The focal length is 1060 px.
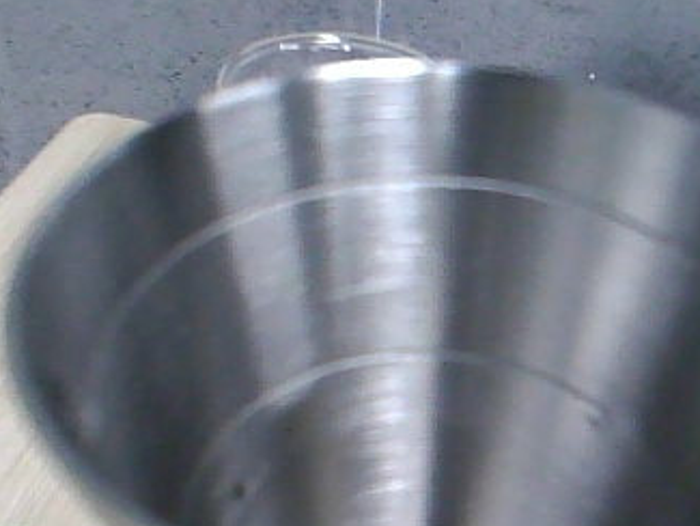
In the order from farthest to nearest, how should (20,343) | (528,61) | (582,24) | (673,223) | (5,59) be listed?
(582,24)
(528,61)
(5,59)
(673,223)
(20,343)

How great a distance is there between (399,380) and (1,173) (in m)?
0.235

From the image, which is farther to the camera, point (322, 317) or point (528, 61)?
point (528, 61)

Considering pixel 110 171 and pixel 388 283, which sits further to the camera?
pixel 388 283

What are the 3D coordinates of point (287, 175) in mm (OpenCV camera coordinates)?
(-6, -9, 112)

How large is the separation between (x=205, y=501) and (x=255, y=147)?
1.51 inches

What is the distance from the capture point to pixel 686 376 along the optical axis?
0.109m

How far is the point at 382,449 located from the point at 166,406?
0.032m

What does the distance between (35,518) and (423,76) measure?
132 mm

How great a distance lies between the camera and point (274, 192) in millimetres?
112

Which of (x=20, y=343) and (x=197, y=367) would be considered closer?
(x=20, y=343)

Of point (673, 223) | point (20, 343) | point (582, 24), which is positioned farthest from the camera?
point (582, 24)

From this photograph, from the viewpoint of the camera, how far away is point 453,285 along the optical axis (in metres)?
0.122

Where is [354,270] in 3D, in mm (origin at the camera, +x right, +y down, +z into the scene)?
(1, 1, 121)

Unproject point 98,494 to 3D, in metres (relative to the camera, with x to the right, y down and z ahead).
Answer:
(-0.016, 0.014, 0.067)

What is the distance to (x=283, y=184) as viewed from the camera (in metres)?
0.112

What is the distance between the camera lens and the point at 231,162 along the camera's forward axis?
108mm

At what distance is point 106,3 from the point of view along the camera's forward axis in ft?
1.413

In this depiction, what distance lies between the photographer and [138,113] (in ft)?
1.197

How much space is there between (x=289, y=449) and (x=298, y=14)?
33.4 centimetres

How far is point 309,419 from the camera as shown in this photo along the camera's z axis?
0.126m

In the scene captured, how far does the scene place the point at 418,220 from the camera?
11.8 centimetres
